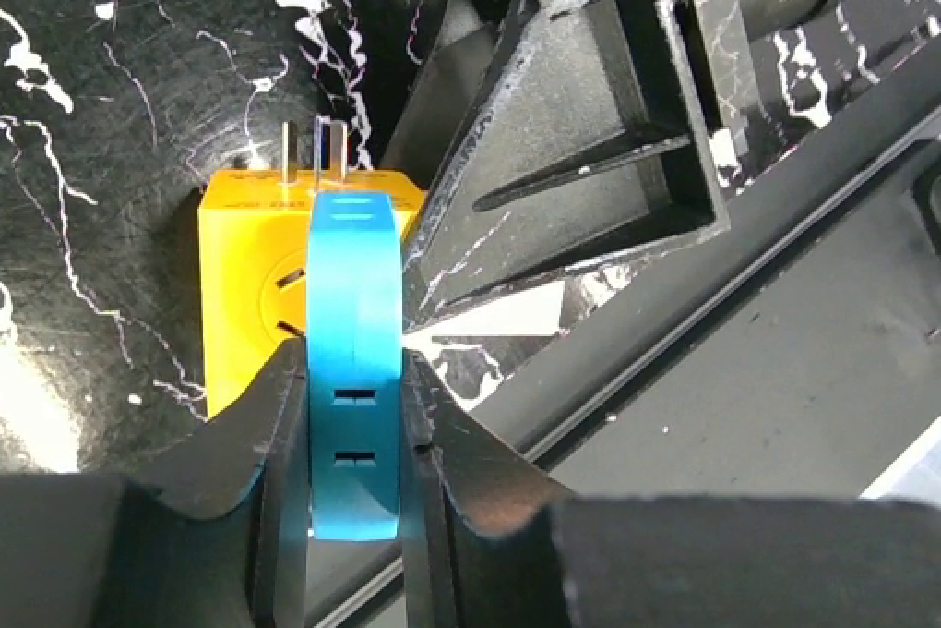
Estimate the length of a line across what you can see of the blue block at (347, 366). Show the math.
Actual size ≈ 1.6 cm
Edge pixels: (309, 366), (401, 366)
Size in pixels = 401 − 309 = 92 px
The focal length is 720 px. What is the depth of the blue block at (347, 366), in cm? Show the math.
Distance from the camera = focal length × actual size / size in pixels = 720 × 1.6 / 92 = 12.5 cm
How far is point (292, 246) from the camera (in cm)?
18.1
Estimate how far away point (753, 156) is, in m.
0.322
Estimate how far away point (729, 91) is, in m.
0.158
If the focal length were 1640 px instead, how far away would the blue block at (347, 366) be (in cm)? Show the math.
Distance from the camera = focal length × actual size / size in pixels = 1640 × 1.6 / 92 = 28.5 cm
